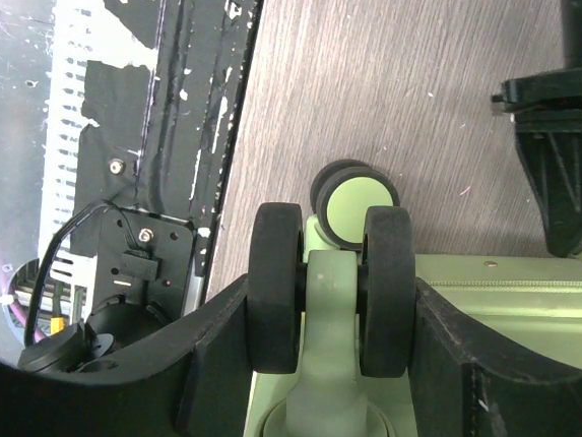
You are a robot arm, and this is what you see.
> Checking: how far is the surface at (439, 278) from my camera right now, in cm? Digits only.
25.6
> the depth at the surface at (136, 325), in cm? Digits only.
33.4
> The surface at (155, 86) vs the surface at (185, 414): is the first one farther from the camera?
Yes
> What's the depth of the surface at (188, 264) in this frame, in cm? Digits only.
35.1
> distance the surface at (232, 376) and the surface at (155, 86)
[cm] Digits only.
26.0
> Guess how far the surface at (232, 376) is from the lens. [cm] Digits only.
11.2
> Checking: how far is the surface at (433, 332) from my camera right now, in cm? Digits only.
9.9
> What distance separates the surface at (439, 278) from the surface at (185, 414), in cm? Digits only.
20.7
